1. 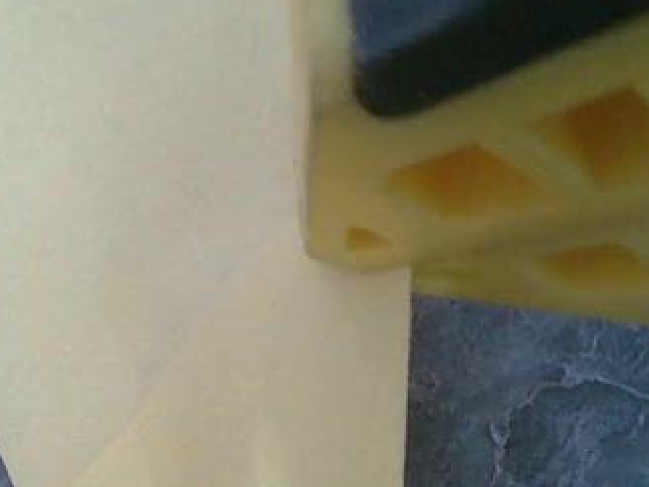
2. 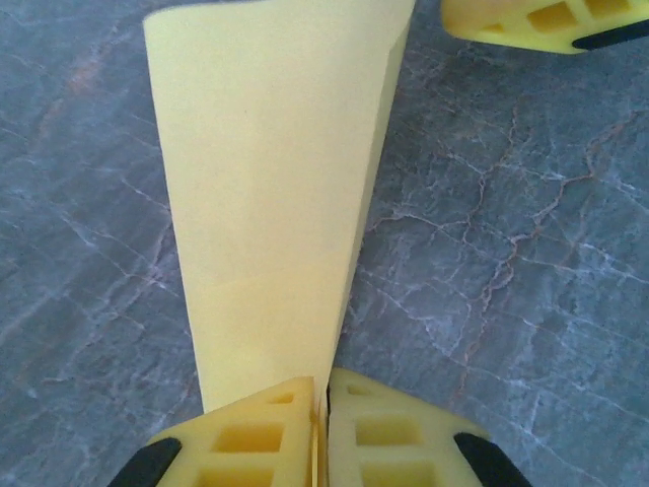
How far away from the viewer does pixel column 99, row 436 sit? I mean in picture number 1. 4.1 inches
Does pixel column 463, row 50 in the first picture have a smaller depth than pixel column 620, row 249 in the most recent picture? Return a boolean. true
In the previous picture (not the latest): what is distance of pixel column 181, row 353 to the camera 3.8 inches
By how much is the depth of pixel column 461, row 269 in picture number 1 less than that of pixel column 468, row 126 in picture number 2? 2.1 inches
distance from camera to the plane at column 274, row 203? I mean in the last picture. 4.6 inches
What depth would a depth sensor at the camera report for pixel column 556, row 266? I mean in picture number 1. 2.8 inches
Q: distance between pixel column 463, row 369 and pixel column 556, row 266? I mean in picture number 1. 2.4 inches
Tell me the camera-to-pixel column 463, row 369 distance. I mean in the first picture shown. 5.1 inches
